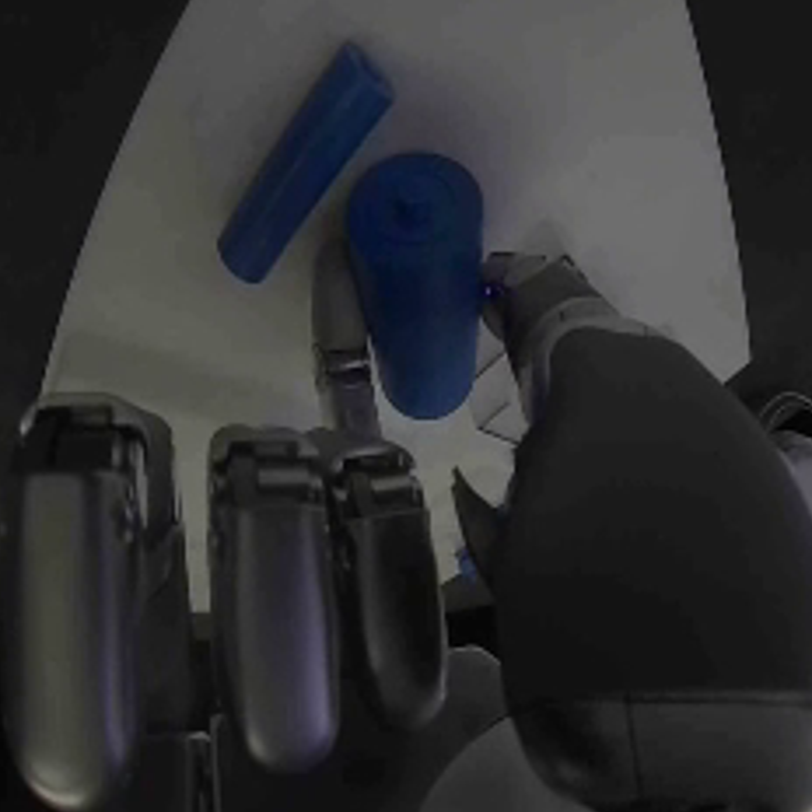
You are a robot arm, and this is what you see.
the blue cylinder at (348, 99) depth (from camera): 3.4 inches
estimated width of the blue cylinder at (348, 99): 0.5 inches
